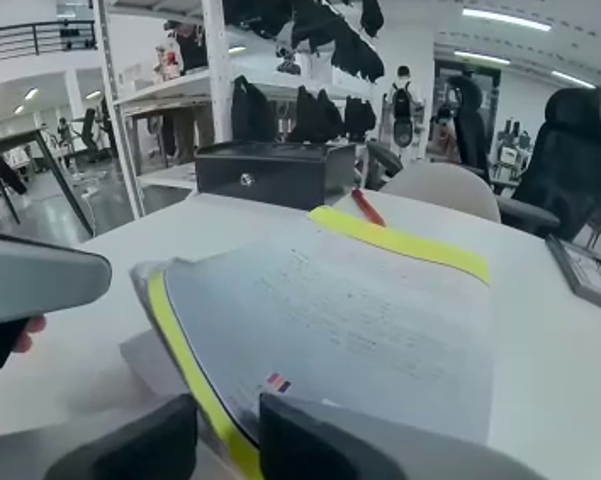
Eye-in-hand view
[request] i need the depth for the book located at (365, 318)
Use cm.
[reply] 17.6 cm
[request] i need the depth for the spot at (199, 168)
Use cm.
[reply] 41.4 cm
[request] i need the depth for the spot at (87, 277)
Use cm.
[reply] 10.1 cm
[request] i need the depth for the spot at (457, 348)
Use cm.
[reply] 15.9 cm
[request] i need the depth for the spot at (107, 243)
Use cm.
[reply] 26.1 cm
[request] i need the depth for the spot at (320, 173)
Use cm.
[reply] 33.0 cm
